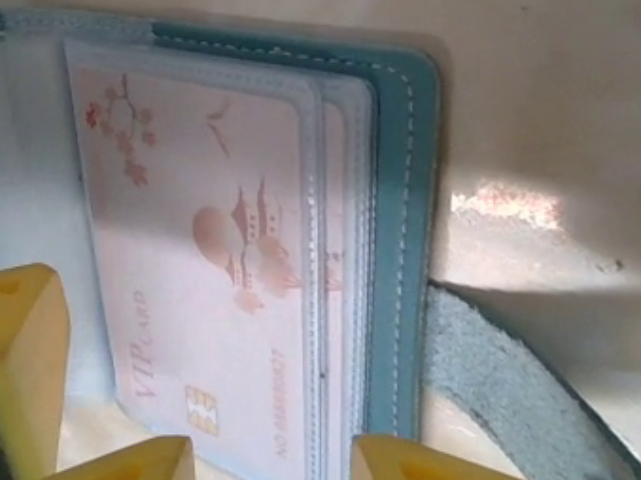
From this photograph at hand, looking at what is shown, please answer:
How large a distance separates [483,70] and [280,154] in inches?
1.39

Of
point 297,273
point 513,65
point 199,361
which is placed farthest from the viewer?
point 199,361

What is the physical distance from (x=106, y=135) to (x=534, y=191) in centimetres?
8.3

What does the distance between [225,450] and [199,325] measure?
3.2 centimetres

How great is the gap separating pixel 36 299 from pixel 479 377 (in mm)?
75

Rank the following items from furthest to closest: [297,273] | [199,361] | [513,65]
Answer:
[199,361] > [297,273] > [513,65]

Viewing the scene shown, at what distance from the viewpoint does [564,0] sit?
10.1 centimetres

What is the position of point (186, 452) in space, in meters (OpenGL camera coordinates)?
(-0.016, -0.025, -0.089)

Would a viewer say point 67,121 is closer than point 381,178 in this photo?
No

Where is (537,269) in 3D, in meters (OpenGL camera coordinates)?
(0.034, -0.004, -0.120)

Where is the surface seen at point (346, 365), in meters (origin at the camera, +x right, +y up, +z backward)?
(0.005, -0.023, -0.141)

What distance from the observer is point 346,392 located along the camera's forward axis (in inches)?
5.69

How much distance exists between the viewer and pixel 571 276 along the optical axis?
0.118 m

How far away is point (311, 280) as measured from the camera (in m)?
0.134

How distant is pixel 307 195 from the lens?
0.126m

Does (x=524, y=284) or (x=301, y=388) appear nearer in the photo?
(x=524, y=284)

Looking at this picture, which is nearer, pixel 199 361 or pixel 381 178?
pixel 381 178

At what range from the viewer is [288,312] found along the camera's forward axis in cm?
13.9

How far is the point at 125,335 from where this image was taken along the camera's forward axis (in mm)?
171

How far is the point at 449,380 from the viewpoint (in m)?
0.137

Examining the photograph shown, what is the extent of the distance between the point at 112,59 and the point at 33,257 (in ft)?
0.191

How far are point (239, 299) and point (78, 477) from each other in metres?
0.068

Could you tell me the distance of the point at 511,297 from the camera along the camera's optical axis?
0.125 m
